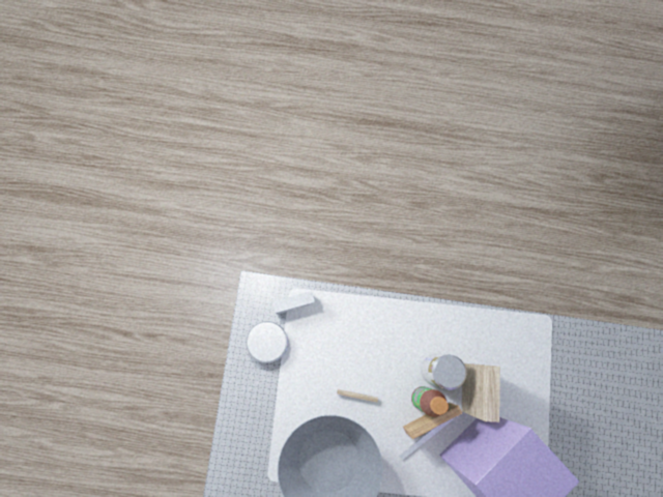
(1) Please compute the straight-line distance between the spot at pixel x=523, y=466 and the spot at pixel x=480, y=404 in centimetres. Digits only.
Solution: 15.4
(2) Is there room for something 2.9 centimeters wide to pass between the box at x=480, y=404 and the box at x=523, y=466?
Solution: No.
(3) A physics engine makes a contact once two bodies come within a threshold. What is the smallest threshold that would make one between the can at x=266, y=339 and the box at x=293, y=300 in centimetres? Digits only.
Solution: 1.8
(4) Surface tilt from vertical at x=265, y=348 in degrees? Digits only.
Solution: 90
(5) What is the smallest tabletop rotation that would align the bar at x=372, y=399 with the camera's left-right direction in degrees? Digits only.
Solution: 11
